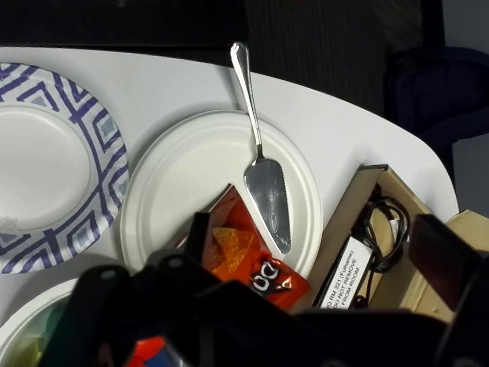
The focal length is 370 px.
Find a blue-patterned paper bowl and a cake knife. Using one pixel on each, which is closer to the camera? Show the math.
Blue-patterned paper bowl: at (19, 163), depth ~ 29.2 cm
Cake knife: at (268, 199), depth ~ 39.3 cm
Comparison: 29.2 < 39.3
Closer: blue-patterned paper bowl
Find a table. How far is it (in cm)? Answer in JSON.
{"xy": [334, 133], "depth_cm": 45.3}
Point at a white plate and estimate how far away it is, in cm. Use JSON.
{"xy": [176, 174], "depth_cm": 34.6}
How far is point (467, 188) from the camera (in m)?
1.49
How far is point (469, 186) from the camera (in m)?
1.48
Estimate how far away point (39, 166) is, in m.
0.30
